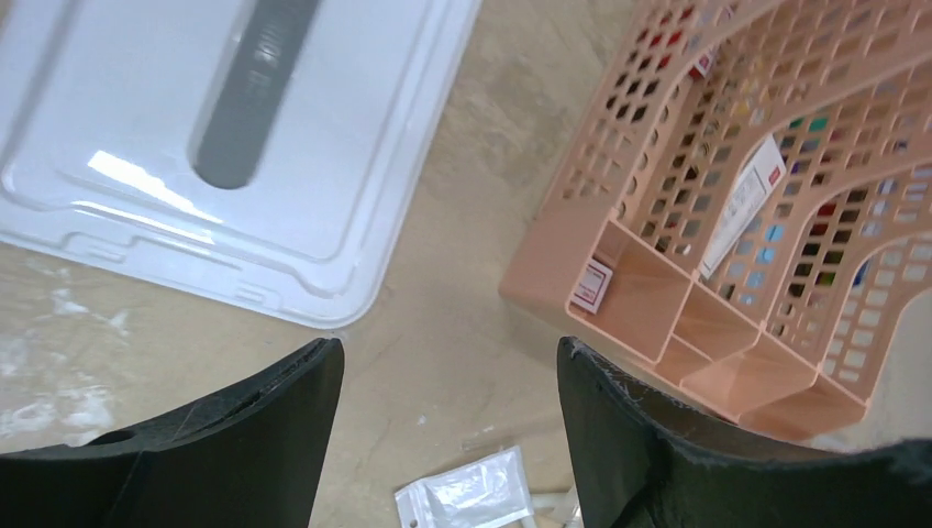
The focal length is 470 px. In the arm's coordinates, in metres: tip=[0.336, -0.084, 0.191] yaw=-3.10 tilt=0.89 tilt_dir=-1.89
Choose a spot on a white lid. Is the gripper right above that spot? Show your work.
White lid: at (220, 143)
Where the gripper would land: (354, 303)
Error right in the image ≈ -0.076 m
Error up in the image ≈ 0.092 m
Image right, in the arm's axes = (cos(yaw), sin(yaw)) = (cos(-3.10), sin(-3.10)) = (-0.999, -0.042)
Image up, in the arm's axes = (-sin(yaw), cos(yaw)) = (0.042, -0.999)
Move = error right × image right + error up × image up = -0.076 × (-0.999, -0.042) + 0.092 × (0.042, -0.999) = (0.080, -0.089) m
New position = tip + move = (0.336, -0.084) + (0.080, -0.089) = (0.416, -0.173) m
Length of the move = √(0.080² + (-0.089)²) = 0.120 m
Lined up (within 0.02 m)? 0.120 ≥ 0.02, so no
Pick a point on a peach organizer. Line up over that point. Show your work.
Peach organizer: at (703, 319)
Where the gripper would land: (354, 303)
Error right in the image ≈ 0.263 m
Error up in the image ≈ -0.017 m
Image right, in the arm's axes = (cos(yaw), sin(yaw)) = (cos(-3.10), sin(-3.10)) = (-0.999, -0.042)
Image up, in the arm's axes = (-sin(yaw), cos(yaw)) = (0.042, -0.999)
Move = error right × image right + error up × image up = 0.263 × (-0.999, -0.042) + (-0.017) × (0.042, -0.999) = (-0.263, 0.006) m
New position = tip + move = (0.336, -0.084) + (-0.263, 0.006) = (0.073, -0.078) m
Length of the move = √((-0.263)² + 0.006²) = 0.263 m
Lined up before the move (within 0.02 m)? 0.263 ≥ 0.02, so no
